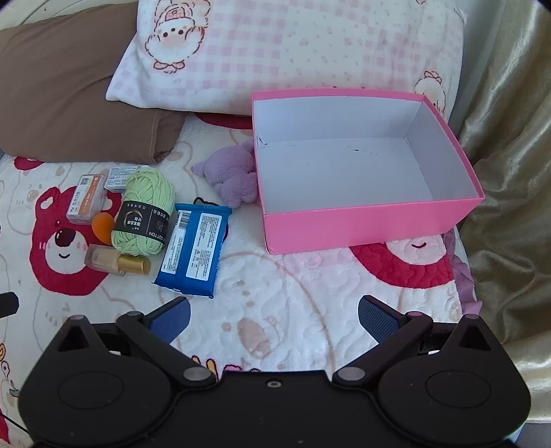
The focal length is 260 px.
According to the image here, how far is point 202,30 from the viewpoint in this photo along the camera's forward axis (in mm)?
300

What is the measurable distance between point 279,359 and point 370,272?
0.16 m

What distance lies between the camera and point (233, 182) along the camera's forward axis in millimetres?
351

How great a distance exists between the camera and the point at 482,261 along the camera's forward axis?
0.48 metres

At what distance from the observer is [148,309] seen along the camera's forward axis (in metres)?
0.30

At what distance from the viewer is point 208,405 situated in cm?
4.5

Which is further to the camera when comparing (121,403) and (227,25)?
(227,25)

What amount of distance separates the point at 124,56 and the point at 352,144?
0.43 metres

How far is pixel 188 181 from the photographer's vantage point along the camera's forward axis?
39.2 centimetres

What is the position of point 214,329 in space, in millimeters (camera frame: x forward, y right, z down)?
(292, -74, 126)

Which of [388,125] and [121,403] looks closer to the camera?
[121,403]

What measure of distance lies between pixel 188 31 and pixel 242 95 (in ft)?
0.46

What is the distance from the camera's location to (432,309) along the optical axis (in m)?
0.29

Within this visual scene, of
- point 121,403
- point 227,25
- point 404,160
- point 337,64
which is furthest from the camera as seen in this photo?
point 404,160

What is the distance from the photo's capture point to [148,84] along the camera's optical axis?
0.33m

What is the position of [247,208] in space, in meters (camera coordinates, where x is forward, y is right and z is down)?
(0.370, -0.040, -0.023)

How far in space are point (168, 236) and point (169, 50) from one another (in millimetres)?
283

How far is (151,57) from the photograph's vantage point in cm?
30.7

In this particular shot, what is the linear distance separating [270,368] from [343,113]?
14.73 inches

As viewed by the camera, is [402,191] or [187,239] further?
[402,191]

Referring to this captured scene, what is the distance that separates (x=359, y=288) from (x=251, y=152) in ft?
0.82

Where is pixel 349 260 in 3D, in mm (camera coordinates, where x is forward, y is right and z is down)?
(331, 97, 48)

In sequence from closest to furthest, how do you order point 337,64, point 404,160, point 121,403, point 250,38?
point 121,403
point 250,38
point 337,64
point 404,160
